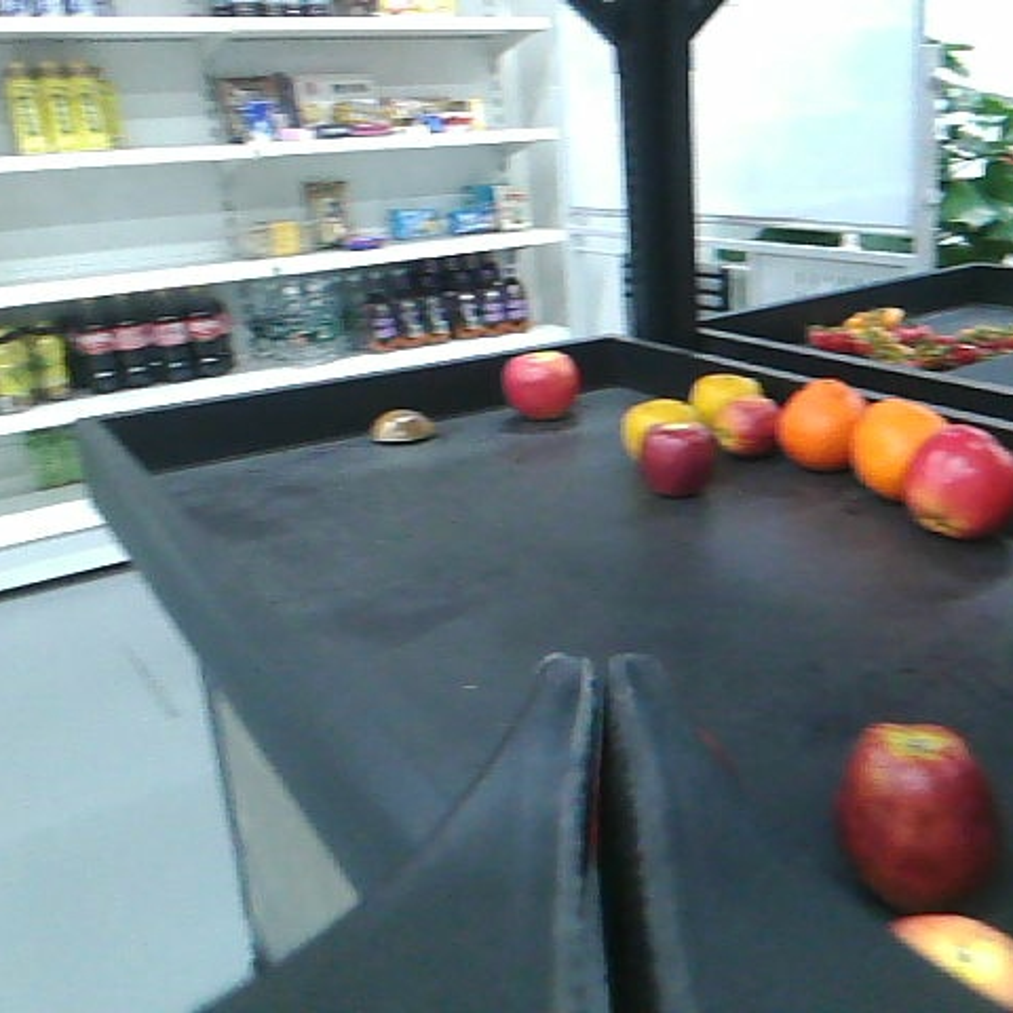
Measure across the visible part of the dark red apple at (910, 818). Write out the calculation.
True span: about 7.1 cm
Opposite edges: (836, 818), (997, 818)
Span in the image = 997 - 836 = 161 px
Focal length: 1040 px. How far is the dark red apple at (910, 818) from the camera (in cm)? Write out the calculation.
Distance = focal length * true span / span in the image = 1040 * 7.1 / 161 = 45.9 cm
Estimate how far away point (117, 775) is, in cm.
181.8
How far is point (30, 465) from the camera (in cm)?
287.6
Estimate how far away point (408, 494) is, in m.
1.086
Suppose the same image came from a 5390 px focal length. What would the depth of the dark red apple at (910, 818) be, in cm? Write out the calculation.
Distance = focal length * true span / span in the image = 5390 * 7.1 / 161 = 237.7 cm
